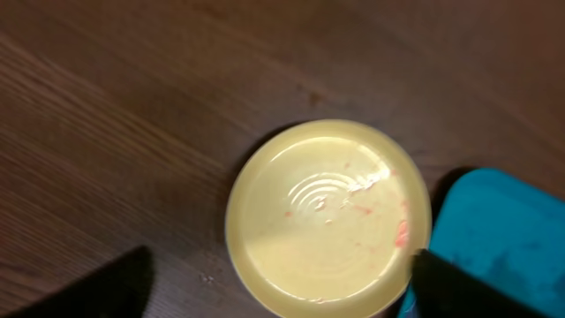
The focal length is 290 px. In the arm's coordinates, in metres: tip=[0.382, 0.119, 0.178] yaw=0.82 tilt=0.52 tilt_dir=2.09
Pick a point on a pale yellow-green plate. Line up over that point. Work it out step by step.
Pale yellow-green plate: at (328, 221)
Spot straight below the gripper: (251, 203)
Error right in the image ≈ 0.075 m
Error up in the image ≈ -0.017 m
Image right, in the arm's axes = (cos(yaw), sin(yaw)) = (cos(0.82), sin(0.82)) = (0.682, 0.731)
Image up, in the arm's axes = (-sin(yaw), cos(yaw)) = (-0.731, 0.682)
Move = error right × image right + error up × image up = 0.075 × (0.682, 0.731) + (-0.017) × (-0.731, 0.682) = (0.064, 0.043) m
Goal = tip + move = (0.382, 0.119) + (0.064, 0.043) = (0.446, 0.162) m
Distance to move = √(0.064² + 0.043²) = 0.077 m
Lined up already (within 0.02 m)? 0.077 ≥ 0.02, so no
